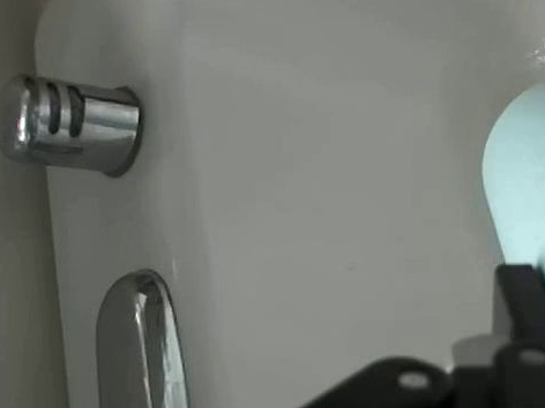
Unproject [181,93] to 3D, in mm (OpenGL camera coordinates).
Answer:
(-43, 53, -423)

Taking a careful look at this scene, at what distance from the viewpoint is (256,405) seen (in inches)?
14.78

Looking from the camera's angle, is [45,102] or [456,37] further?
[456,37]

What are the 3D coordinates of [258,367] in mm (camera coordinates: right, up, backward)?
(-6, -74, -384)

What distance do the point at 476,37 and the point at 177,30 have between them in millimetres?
175

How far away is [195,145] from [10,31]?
0.19 m

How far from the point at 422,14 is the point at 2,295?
11.06 inches

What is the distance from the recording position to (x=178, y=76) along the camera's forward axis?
426mm

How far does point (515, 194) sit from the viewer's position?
0.592 ft

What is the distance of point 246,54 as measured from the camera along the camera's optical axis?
44.1cm

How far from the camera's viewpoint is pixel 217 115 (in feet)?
1.39

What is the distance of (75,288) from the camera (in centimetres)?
46.5

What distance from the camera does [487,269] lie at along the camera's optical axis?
0.46m

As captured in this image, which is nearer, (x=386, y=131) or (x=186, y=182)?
(x=186, y=182)

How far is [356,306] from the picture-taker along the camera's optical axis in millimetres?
422

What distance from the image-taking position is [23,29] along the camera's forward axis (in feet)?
1.80

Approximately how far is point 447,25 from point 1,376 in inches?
12.32

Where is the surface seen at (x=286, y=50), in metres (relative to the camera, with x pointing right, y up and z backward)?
(0.009, 0.081, -0.453)

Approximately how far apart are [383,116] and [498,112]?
0.227ft

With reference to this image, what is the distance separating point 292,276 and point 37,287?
0.16 metres
